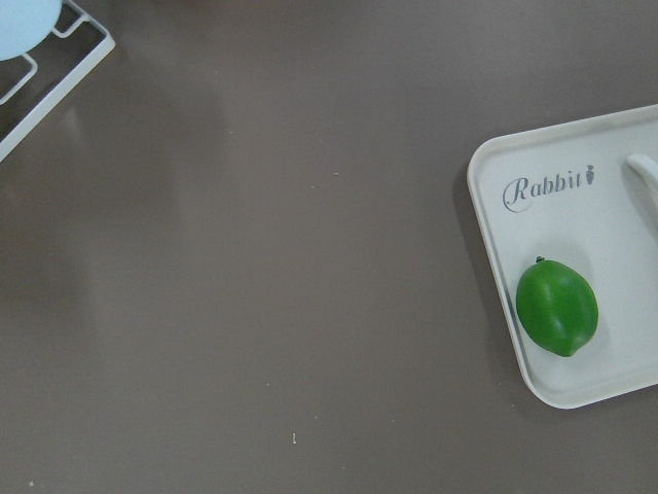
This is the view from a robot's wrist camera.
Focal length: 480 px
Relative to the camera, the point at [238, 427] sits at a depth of 0.35 m.
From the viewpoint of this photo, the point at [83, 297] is 0.35 m away.
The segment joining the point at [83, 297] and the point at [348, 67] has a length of 0.28 m.
